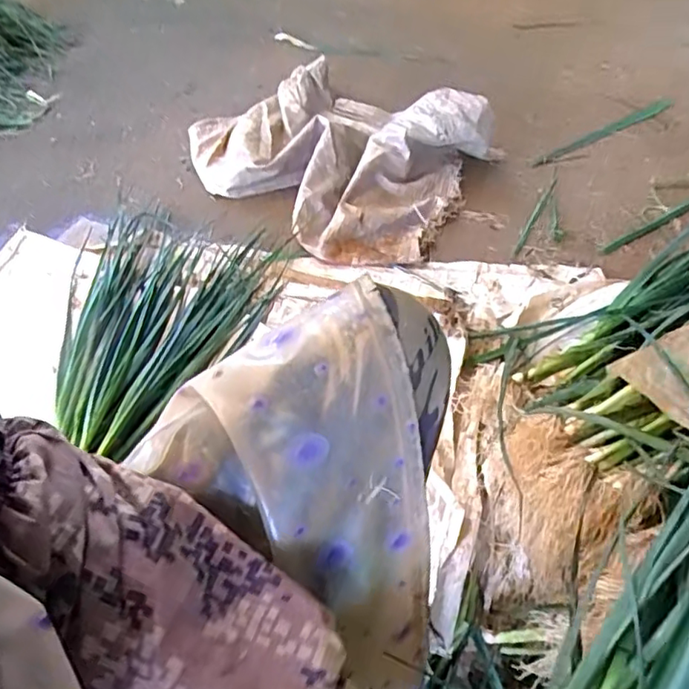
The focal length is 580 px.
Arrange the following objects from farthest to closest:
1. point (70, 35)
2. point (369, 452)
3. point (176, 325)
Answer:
point (70, 35) > point (176, 325) > point (369, 452)

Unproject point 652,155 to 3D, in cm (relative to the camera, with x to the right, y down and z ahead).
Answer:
(57.6, -35.4, 109.0)

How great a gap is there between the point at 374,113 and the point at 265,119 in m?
0.25

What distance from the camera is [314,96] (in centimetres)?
136.7

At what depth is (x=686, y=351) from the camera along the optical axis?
26.89 inches

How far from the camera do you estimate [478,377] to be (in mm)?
821

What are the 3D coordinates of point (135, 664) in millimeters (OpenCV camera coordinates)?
(-110, 168, 307)

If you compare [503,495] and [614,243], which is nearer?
[503,495]

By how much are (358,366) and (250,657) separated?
179mm

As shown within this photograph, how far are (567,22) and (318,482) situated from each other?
1253 millimetres

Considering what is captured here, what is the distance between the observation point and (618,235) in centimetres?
103.3

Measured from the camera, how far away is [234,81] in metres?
1.50

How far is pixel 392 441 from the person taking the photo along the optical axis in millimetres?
394

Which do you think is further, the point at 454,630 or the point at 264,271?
the point at 264,271

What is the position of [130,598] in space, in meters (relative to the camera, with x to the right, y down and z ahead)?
(-0.115, 0.136, 0.312)

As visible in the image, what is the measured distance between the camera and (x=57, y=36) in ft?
5.64

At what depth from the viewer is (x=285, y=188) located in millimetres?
1170

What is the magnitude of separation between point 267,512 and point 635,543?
38.8 centimetres

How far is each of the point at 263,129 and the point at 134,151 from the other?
335 mm

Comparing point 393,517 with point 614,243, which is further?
point 614,243

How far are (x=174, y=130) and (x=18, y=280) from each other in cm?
54.4

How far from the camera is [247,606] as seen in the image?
341mm

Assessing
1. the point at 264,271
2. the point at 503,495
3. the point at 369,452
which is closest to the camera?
the point at 369,452
